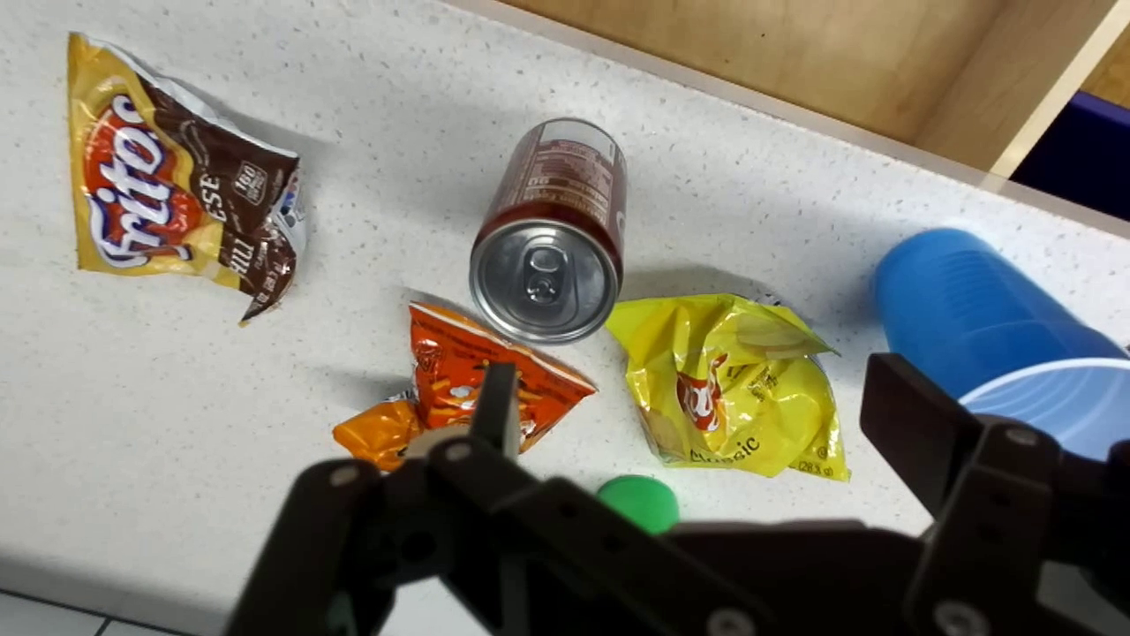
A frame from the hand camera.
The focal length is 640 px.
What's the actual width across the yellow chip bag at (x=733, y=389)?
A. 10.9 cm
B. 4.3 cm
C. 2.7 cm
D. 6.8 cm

A. 10.9 cm

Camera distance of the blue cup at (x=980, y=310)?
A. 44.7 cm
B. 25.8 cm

B. 25.8 cm

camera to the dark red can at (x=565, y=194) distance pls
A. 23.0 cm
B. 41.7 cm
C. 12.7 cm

A. 23.0 cm

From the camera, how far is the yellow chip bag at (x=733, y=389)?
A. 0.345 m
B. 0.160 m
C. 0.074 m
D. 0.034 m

A. 0.345 m

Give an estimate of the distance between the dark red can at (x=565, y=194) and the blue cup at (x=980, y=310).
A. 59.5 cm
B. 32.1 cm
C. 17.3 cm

C. 17.3 cm

